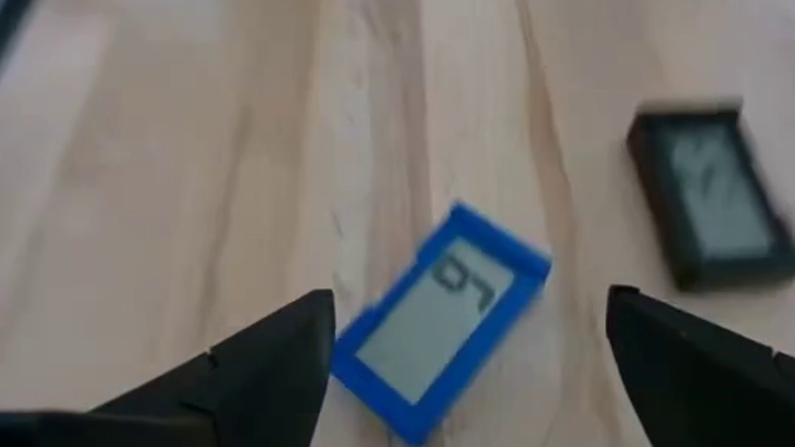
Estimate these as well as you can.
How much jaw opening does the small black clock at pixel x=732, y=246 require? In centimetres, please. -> 3.6 centimetres
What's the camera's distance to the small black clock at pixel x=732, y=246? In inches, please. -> 5.8 inches
